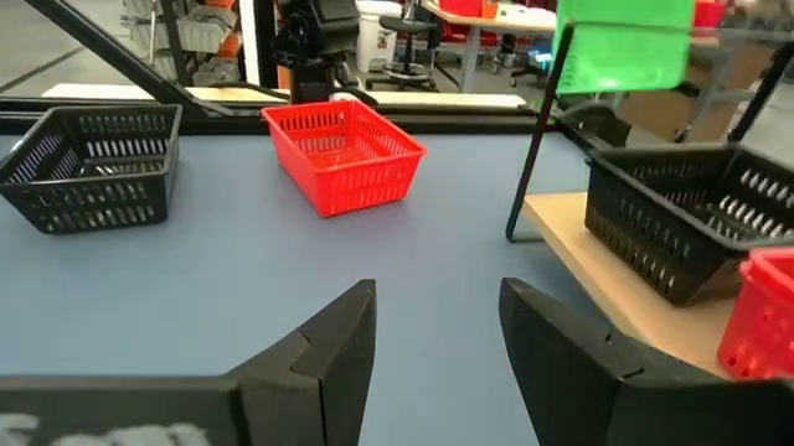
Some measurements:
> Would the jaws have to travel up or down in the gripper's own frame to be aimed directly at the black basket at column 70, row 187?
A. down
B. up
A. down
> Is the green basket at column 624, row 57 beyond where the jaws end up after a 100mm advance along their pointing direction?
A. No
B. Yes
B. Yes
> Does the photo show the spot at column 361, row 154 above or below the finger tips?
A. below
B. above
B. above
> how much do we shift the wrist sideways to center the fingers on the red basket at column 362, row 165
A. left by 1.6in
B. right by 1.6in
A. left by 1.6in
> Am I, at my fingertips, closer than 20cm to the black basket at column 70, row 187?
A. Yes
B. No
B. No
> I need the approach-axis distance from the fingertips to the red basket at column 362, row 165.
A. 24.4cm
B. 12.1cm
A. 24.4cm
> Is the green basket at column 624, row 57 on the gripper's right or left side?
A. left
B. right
B. right
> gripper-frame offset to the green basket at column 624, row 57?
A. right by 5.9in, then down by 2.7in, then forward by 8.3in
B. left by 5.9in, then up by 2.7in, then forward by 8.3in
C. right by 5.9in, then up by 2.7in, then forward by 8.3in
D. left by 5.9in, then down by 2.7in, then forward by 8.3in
C. right by 5.9in, then up by 2.7in, then forward by 8.3in
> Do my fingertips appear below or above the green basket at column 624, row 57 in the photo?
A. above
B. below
B. below
